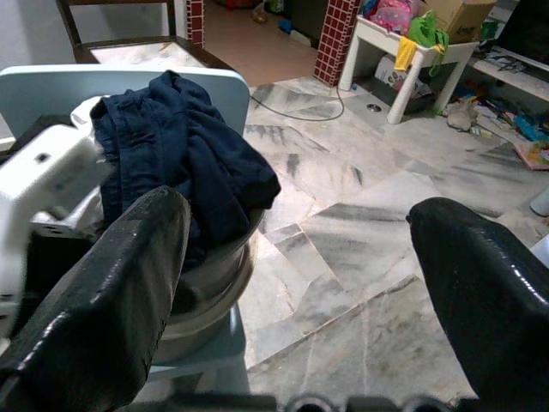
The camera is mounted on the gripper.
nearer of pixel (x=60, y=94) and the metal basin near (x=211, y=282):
The metal basin near (x=211, y=282)
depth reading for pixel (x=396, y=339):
99.4 centimetres
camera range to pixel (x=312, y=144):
164.5 centimetres
